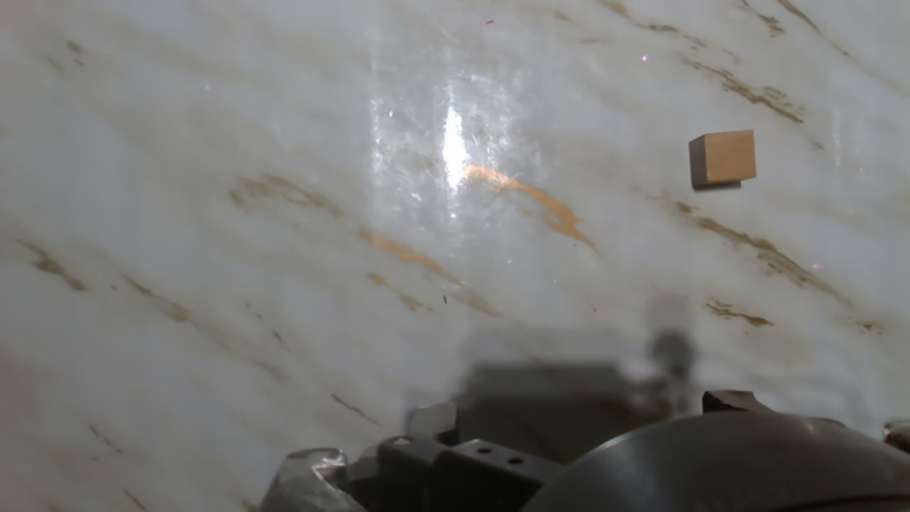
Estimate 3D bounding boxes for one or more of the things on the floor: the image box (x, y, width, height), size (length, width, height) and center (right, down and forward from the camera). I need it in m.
- wooden cube: [690, 129, 66, 59], [0.032, 0.031, 0.030], [0.168, -0.060, 0.409] m

